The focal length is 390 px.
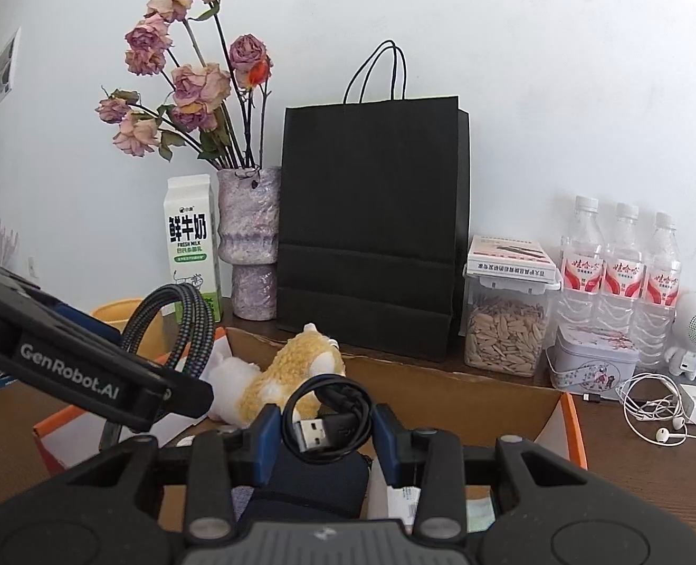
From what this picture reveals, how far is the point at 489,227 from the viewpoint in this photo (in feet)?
1.759

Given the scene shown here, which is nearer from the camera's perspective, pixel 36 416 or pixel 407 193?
pixel 36 416

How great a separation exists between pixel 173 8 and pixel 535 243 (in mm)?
627

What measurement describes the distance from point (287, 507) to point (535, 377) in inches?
14.26

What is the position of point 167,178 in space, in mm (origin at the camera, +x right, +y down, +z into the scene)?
(-394, -239, 786)

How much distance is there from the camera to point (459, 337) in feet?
1.694

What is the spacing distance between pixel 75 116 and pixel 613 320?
1.408 meters

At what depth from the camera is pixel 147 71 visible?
514 mm

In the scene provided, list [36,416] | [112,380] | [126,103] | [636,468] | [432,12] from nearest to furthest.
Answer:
[112,380] → [636,468] → [36,416] → [432,12] → [126,103]

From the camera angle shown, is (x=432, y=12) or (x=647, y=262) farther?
(x=432, y=12)

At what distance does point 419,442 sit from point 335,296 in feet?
1.445

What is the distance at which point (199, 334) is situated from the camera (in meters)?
0.187

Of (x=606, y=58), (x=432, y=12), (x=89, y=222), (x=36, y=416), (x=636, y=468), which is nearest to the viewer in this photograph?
(x=636, y=468)

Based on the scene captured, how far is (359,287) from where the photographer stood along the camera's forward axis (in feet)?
1.703

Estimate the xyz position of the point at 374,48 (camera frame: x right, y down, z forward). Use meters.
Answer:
(0.046, -0.374, 0.545)

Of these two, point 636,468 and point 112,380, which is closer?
point 112,380

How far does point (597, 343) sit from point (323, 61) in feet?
1.901

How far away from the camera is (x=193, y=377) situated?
0.527 ft

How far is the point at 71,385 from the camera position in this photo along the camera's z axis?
8.9 centimetres

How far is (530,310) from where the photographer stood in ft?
1.403

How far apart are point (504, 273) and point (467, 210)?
0.438ft

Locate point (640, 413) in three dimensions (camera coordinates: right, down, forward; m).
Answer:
(0.324, 0.133, 0.324)

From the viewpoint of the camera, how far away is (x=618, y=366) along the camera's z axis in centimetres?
37.2
